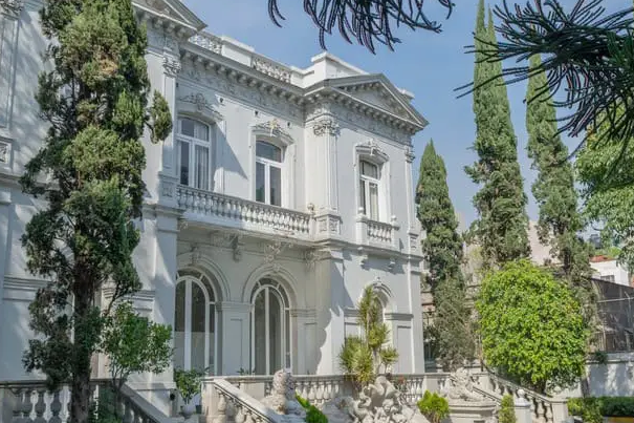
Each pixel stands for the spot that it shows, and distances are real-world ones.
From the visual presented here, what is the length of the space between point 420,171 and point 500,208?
5.18 m

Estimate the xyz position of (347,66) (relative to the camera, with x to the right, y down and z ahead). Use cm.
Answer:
(104, -497, 2273)

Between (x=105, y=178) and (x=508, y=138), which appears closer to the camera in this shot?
(x=105, y=178)

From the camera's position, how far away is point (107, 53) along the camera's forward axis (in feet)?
36.7

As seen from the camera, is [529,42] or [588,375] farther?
[588,375]

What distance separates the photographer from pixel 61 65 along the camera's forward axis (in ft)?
36.7

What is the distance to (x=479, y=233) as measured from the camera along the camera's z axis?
25.4 m

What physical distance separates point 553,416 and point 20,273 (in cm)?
1548

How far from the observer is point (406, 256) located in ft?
73.2

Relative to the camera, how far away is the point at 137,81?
1177 centimetres

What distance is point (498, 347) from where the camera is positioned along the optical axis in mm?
20273

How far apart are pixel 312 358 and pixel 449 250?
32.6 ft

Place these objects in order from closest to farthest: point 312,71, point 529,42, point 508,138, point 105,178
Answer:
point 529,42, point 105,178, point 312,71, point 508,138

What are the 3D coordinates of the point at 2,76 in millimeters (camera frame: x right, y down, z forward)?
(-6505, -2795, 13563)

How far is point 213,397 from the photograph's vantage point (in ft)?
45.4

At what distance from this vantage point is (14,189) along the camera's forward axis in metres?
13.2

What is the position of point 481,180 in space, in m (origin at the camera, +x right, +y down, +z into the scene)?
(6.36, -1.21, 25.57)

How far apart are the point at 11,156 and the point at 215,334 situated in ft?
23.6

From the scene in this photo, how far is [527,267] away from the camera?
2090 centimetres

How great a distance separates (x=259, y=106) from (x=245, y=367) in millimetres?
7694

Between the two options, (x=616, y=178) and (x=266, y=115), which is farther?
(x=266, y=115)

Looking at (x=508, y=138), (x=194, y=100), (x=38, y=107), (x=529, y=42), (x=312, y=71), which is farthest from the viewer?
(x=508, y=138)

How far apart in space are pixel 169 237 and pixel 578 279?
1608 cm
